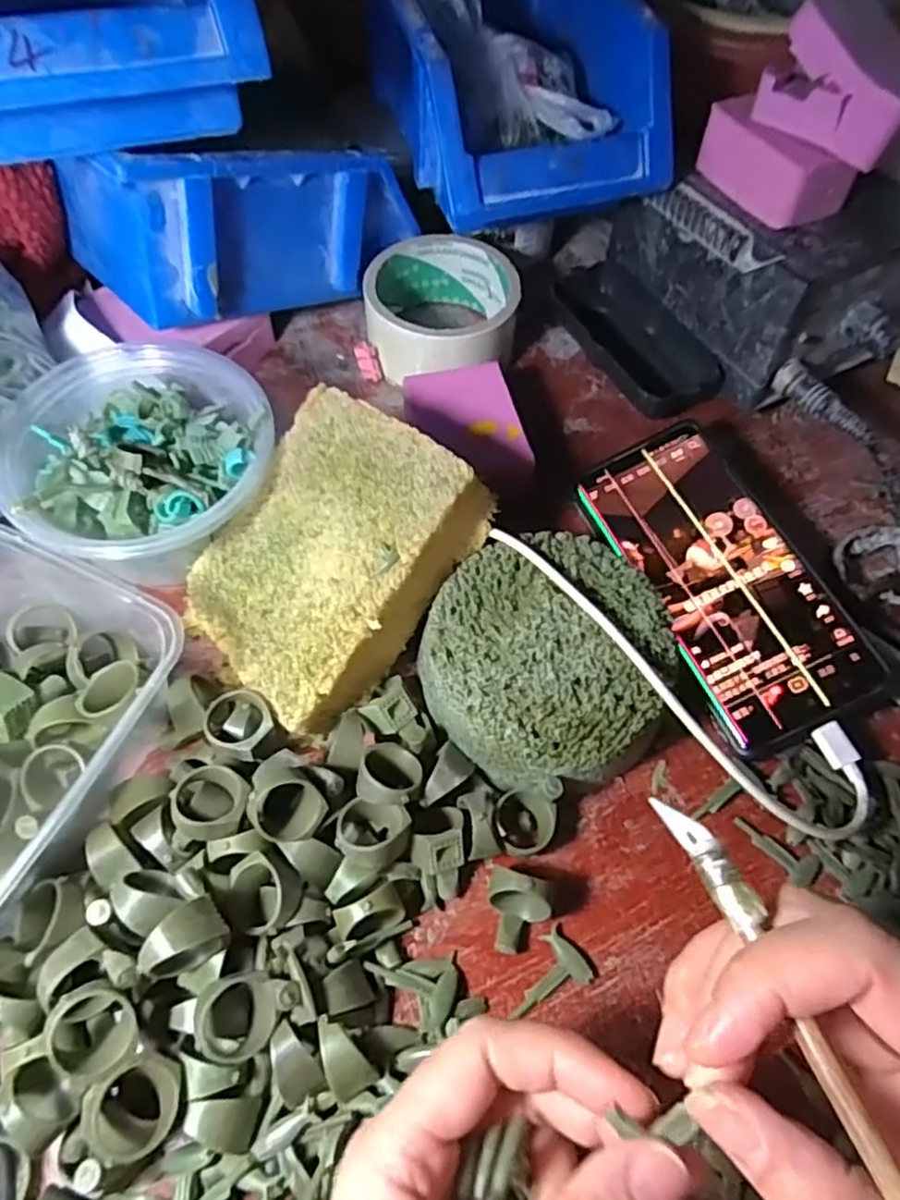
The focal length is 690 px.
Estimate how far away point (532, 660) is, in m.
0.274
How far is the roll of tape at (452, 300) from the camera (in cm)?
39.7
